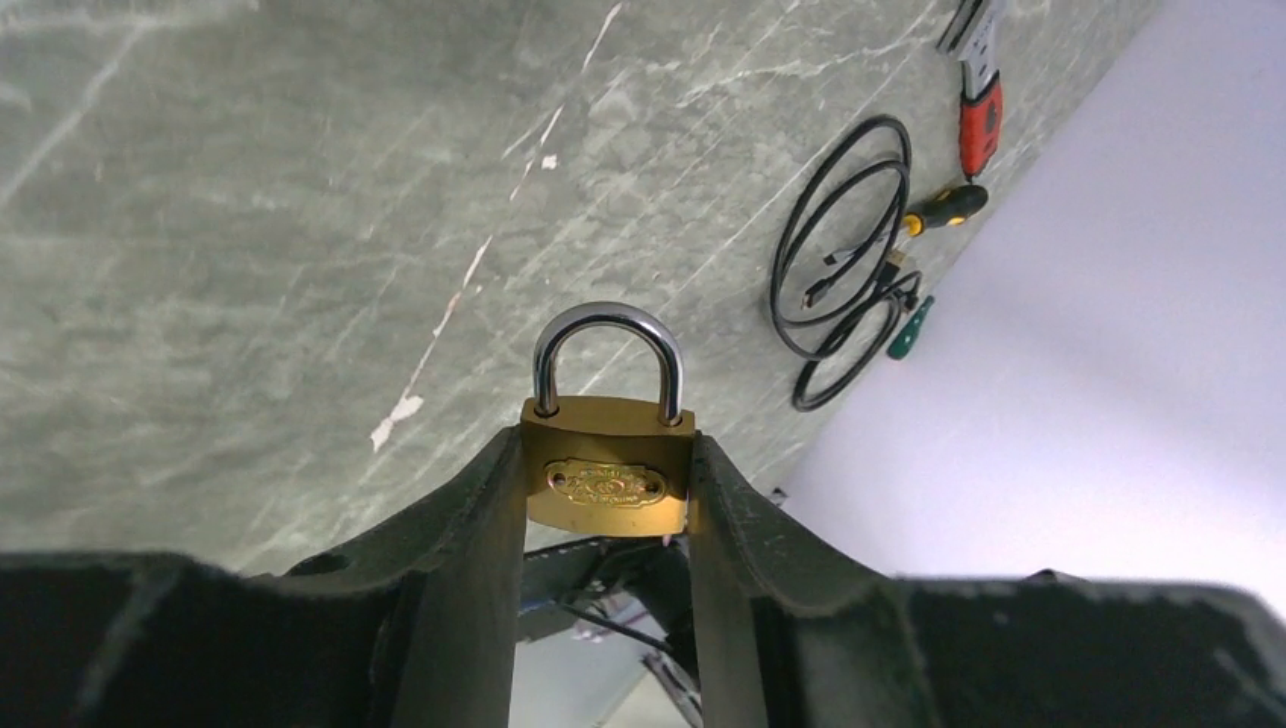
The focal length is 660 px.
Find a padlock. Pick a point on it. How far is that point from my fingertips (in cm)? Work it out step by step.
Where the fingertips would meet: at (614, 445), depth ≈ 14.9 cm
Padlock: at (604, 443), depth ≈ 13.8 cm
Forward = object depth - fingertip depth = 13.8 - 14.9 = -1.1 cm
Right of the fingertips ≈ -0.2 cm
Down from the fingertips ≈ -0.2 cm
Distance = sqrt(forward^2 + right^2 + down^2) = sqrt((-1.1)^2 + (-0.2)^2 + (-0.2)^2) = 1.1 cm
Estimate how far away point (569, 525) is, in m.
0.149
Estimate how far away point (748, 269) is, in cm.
41.8
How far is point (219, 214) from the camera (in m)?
0.191
